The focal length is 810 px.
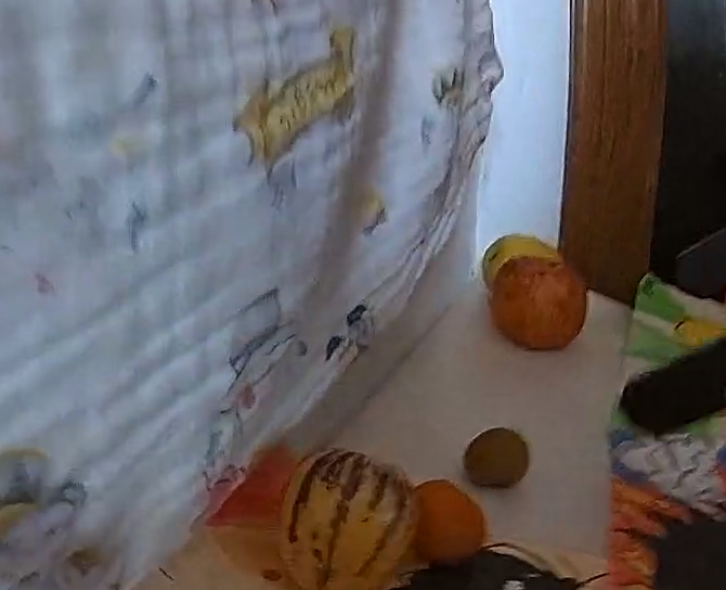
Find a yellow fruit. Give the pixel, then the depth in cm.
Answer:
(517, 248), 56.2 cm

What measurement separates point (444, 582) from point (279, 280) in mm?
128

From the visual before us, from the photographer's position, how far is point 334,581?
0.245 meters

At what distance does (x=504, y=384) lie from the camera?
0.454 m

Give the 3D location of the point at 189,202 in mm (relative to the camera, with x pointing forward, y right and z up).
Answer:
(175, -38, 21)

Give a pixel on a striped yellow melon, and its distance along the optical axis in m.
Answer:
[347, 525], 0.241 m

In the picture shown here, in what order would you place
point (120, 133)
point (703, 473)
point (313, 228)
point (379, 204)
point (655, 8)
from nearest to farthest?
point (120, 133) → point (313, 228) → point (379, 204) → point (703, 473) → point (655, 8)

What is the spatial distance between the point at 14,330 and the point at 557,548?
237 mm

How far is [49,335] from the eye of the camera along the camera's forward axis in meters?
0.136

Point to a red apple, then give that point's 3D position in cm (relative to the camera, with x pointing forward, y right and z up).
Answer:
(536, 299), at (50.3, 11.0, 0.0)

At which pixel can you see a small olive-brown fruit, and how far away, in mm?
[498,457], 340 mm

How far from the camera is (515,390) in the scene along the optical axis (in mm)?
447

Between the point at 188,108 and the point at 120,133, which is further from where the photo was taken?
the point at 188,108

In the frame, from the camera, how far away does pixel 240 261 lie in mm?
201

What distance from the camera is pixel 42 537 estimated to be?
14.4cm

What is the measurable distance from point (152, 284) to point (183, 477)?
0.204 feet

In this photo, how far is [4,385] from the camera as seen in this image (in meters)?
0.126

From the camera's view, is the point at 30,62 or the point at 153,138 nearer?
the point at 30,62

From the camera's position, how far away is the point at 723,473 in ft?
1.204

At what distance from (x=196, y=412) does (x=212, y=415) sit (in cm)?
1.0

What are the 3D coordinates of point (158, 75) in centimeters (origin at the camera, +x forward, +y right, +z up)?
(15.5, -3.9, 4.6)
